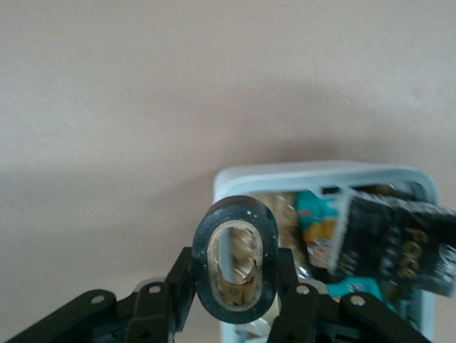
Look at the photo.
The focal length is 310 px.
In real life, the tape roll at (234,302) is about 0.057m long.
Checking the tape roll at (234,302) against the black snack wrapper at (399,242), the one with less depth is the tape roll.
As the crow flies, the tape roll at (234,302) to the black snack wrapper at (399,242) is 0.116m.
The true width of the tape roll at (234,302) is 0.039m.
